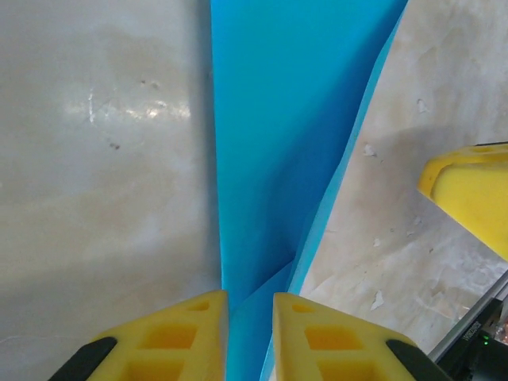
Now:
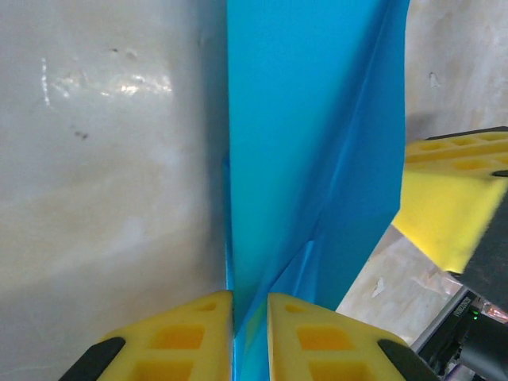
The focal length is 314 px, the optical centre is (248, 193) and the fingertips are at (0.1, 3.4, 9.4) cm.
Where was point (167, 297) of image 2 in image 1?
[176, 287]
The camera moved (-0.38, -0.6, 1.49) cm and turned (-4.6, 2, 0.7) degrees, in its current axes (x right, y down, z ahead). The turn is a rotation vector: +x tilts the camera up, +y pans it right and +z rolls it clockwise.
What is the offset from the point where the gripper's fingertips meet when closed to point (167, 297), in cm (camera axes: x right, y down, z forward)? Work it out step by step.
Match in image 1: (176, 287)
Lens distortion: small
With the camera's turn undone = (176, 287) rotated by (4.6, -2, -0.7) degrees = (167, 262)
Shift in y = 262 - 297 = -35 px
Pixels from centre = 262 - 193 = 69 px
Depth = (focal length × move down - pixels from centre × move ahead) / shift = (314 × (-0.6) - 69 × 1.49) / (-35) = (-188.4 - 102.81) / (-35) = -291.21 / (-35) = 8.3 cm
Right of the camera = (x - centre x) × depth / focal length = (167 - 248) × 8.3 / 314 = -2.1 cm
Down from the camera = (y - centre y) × depth / focal length = (297 - 193) × 8.3 / 314 = 2.7 cm
Offset = (right, down, depth) - fingertips = (-2.1, 2.7, 8.3) - (0.1, 3.4, 9.4) = (-2.2, -0.7, -1.1) cm
Would the fingertips close on that exact spot? maybe
